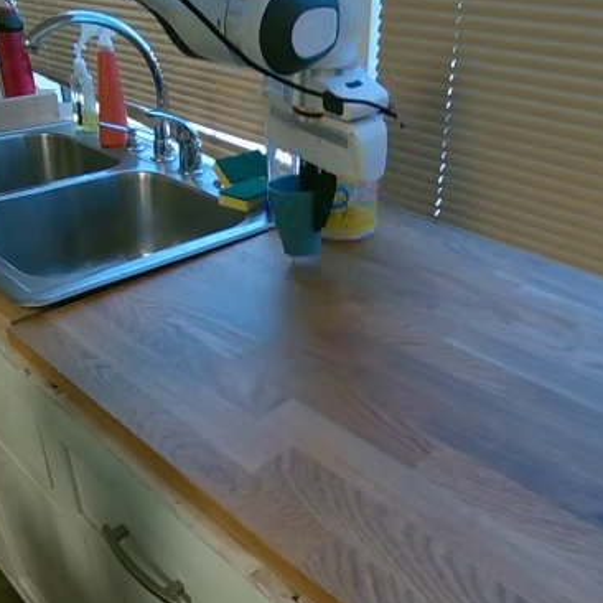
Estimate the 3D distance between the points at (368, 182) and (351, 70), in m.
0.122
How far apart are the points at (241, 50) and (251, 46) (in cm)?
1.6
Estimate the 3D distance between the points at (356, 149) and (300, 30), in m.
0.151
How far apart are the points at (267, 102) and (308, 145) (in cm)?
8.7
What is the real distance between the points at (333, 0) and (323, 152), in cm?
18.2
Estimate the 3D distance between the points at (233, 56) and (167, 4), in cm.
7.9
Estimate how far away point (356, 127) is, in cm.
70.6
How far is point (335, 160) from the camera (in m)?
0.765
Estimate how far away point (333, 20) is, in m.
0.638
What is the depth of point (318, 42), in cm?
63.6
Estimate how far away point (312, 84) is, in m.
0.711
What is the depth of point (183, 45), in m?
0.688
